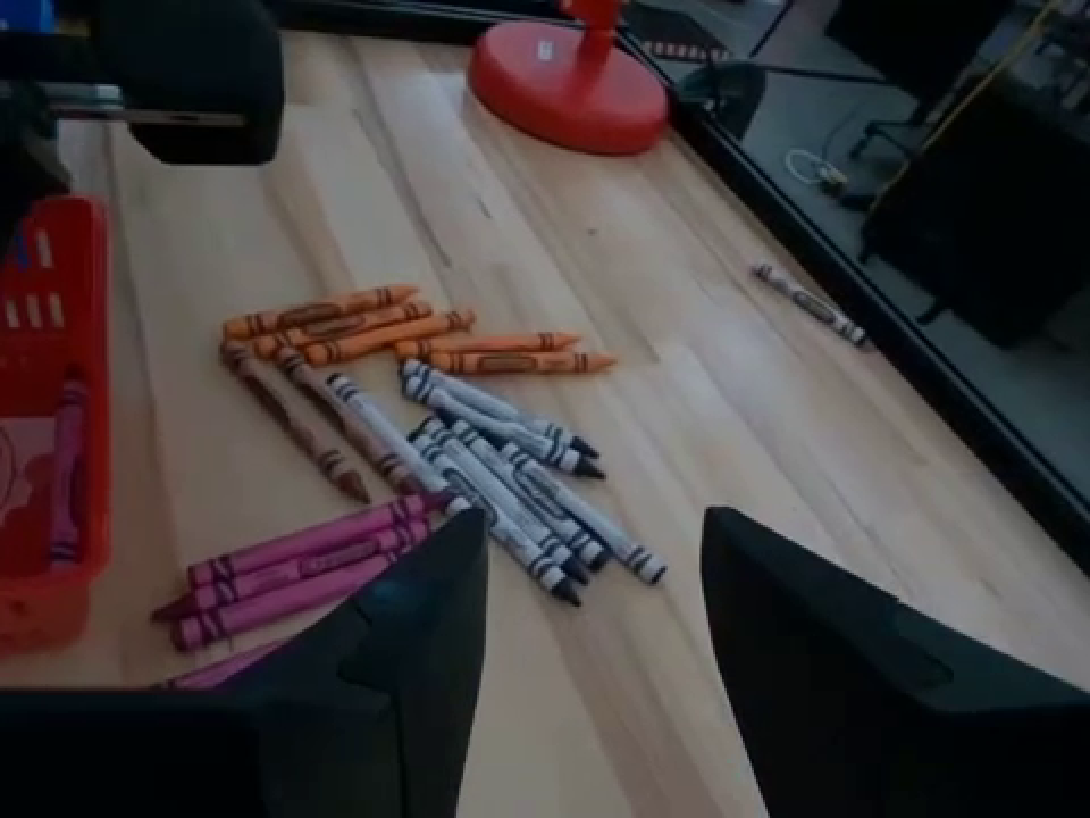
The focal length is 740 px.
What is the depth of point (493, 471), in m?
0.288
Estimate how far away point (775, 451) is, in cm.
35.1
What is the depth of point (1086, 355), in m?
2.226
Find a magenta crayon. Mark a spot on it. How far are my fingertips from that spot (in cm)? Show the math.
Where the fingertips would meet: at (600, 539), depth ~ 10.9 cm
Magenta crayon: at (339, 532), depth ~ 24.9 cm
Ahead = object depth - fingertip depth = 24.9 - 10.9 = 14.0 cm
Right of the fingertips ~ -7.4 cm
Down from the fingertips ~ 2.2 cm
Total distance = sqrt(ahead**2 + right**2 + down**2) = sqrt(14.0**2 + (-7.4)**2 + 2.2**2) = 16.0 cm
